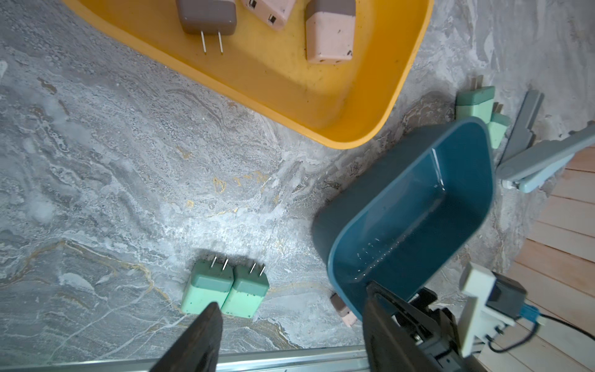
### Using the camera's axis convention (x right, y down, z forward), give the vector in inches that goes from the gripper's fingertips to the pinkish-tan cube plug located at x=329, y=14.
(1.2, -7.5, 3.3)

